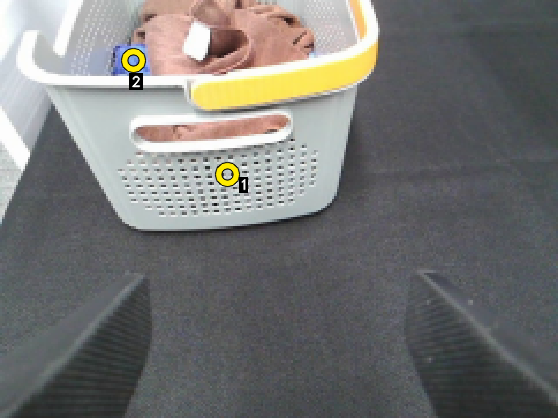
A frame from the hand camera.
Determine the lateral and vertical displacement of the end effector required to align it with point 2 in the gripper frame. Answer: left 6.2 inches and up 1.4 inches
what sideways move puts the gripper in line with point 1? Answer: left 1.5 inches
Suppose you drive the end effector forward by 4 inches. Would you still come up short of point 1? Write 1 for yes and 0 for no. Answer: 1
